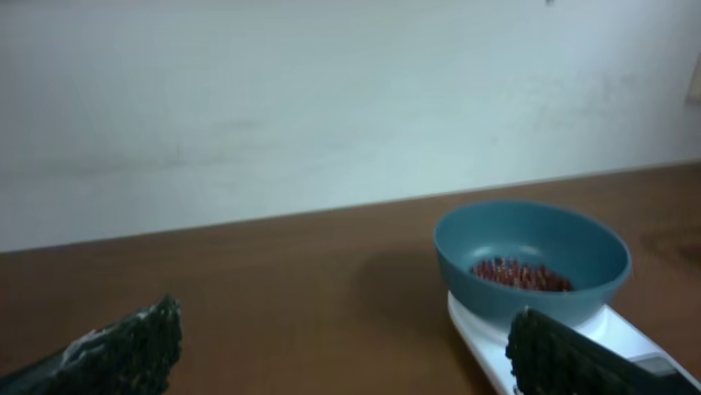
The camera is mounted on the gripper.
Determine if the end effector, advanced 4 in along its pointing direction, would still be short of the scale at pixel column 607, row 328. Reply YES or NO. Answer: YES
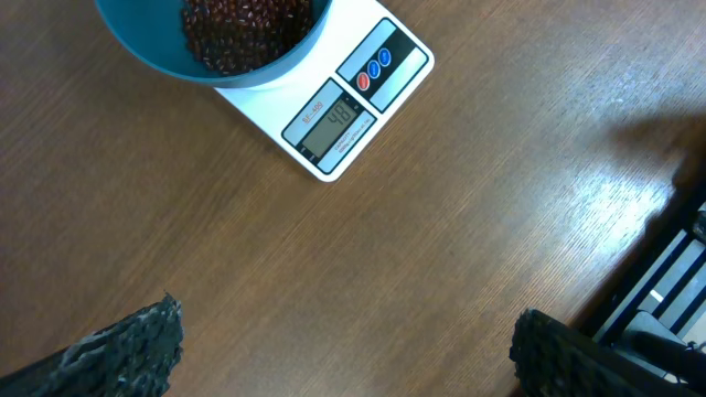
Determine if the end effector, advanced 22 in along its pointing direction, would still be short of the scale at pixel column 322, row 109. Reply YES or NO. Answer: NO
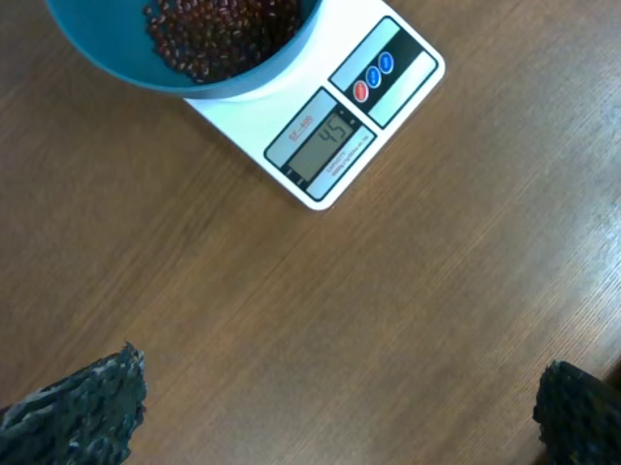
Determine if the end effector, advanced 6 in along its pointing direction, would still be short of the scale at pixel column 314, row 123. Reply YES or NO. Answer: YES
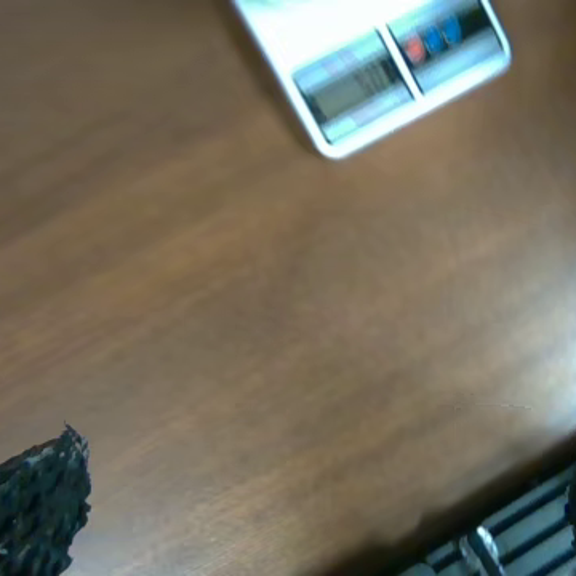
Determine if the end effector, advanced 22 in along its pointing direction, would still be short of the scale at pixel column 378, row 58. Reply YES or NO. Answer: NO
